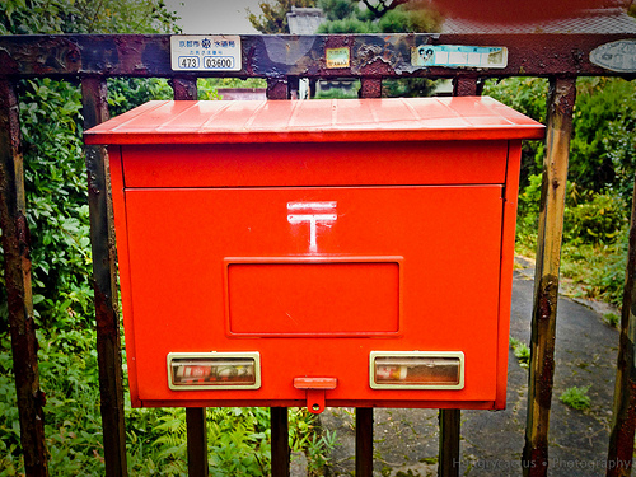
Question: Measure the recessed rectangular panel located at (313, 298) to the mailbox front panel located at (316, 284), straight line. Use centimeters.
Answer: 1.4

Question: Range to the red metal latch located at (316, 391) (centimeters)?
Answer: 61.1

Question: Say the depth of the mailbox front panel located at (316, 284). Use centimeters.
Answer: 59.0

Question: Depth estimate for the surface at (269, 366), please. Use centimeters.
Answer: 60.5

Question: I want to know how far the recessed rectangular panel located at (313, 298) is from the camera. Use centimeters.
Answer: 59.1

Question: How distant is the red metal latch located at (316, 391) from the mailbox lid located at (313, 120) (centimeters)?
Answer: 25.7

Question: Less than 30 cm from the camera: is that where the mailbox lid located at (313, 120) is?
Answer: No.

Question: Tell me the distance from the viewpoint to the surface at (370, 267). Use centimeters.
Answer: 58.8

